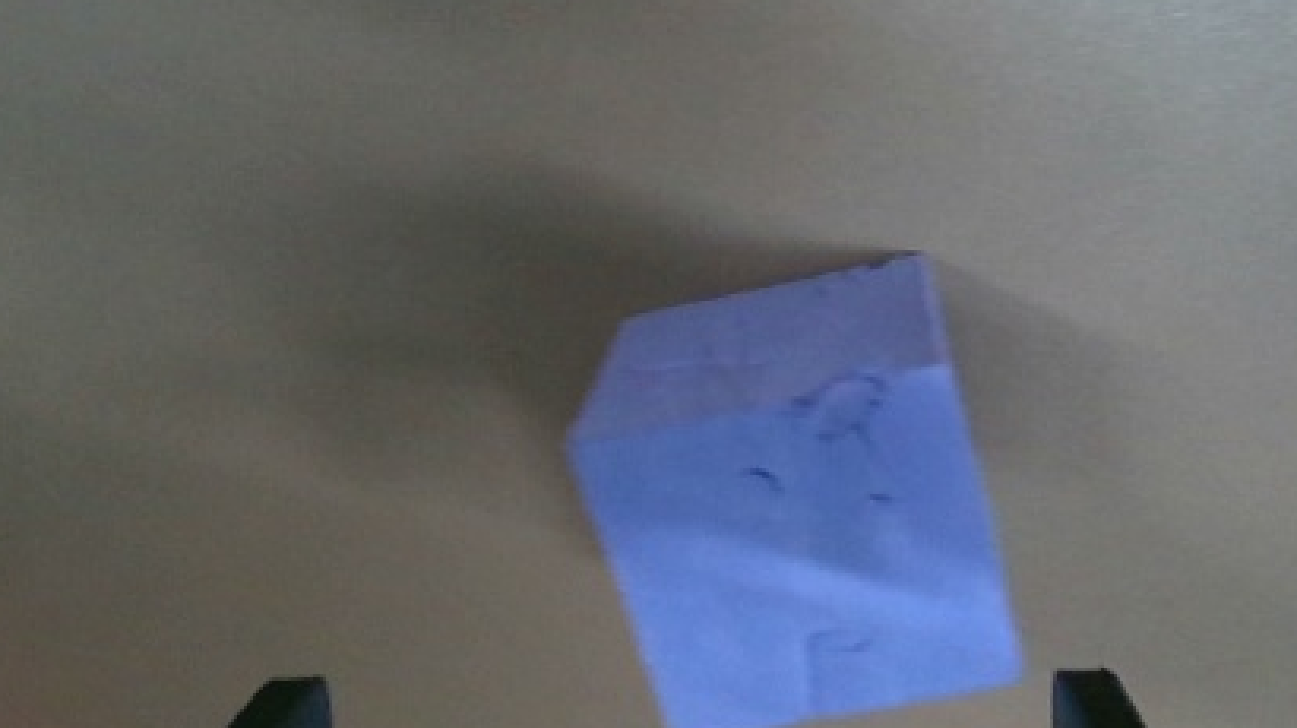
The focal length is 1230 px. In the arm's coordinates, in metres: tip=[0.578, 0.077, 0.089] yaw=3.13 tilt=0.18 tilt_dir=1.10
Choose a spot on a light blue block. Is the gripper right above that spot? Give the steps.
Light blue block: at (773, 451)
Where the gripper would land: (724, 553)
Offset right in the image ≈ 0.008 m
Offset up in the image ≈ 0.018 m
Image right, in the arm's axes = (cos(yaw), sin(yaw)) = (cos(3.13), sin(3.13)) = (-1.000, 0.012)
Image up, in the arm's axes = (-sin(yaw), cos(yaw)) = (-0.012, -1.000)
Move = offset right * image right + offset up * image up = 0.008 * (-1.000, 0.012) + 0.018 * (-0.012, -1.000) = (-0.008, -0.018) m
Goal = tip + move = (0.578, 0.077) + (-0.008, -0.018) = (0.570, 0.059) m
Length of the move = sqrt((-0.008)^2 + (-0.018)^2) = 0.01970 m
Lined up (within 0.02 m)? 0.01970 < 0.02, so yes
